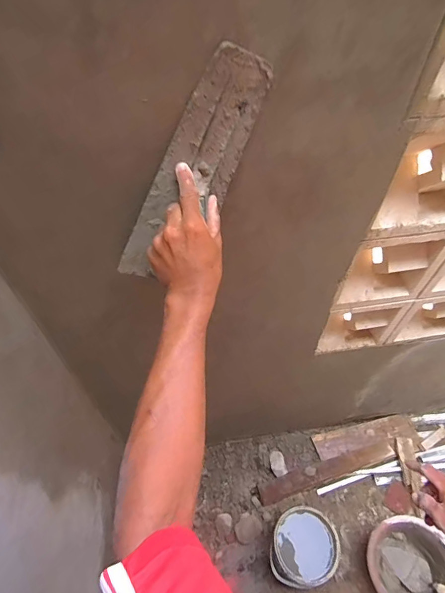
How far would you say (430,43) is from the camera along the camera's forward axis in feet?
1.249

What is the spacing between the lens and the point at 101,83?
14.15 inches

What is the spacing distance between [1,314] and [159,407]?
29.9cm

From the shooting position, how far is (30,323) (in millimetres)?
588

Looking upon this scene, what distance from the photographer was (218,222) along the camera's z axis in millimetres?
434

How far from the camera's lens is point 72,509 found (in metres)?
0.733

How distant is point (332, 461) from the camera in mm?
1263

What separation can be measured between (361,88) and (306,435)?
1.204 metres

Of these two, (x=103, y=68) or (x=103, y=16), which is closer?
(x=103, y=16)

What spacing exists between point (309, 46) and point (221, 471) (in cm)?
122.5

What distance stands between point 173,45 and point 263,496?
4.103 feet

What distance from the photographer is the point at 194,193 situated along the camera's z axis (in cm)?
41.7

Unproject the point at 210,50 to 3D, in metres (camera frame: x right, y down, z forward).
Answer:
(-0.011, -0.225, 0.347)

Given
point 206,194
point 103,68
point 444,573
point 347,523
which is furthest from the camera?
point 347,523

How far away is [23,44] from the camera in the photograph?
32.4cm

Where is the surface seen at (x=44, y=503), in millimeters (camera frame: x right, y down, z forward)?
(-297, 346, 635)

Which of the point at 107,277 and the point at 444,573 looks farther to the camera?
the point at 444,573

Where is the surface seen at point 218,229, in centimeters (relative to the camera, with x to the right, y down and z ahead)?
(-0.5, -7.6, 43.2)

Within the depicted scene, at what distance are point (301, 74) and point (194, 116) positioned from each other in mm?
113

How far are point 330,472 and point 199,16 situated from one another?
1294mm

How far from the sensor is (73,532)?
72.1 centimetres

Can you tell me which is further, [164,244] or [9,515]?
[9,515]

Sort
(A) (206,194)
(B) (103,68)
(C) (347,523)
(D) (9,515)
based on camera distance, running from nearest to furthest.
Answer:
(B) (103,68) → (A) (206,194) → (D) (9,515) → (C) (347,523)
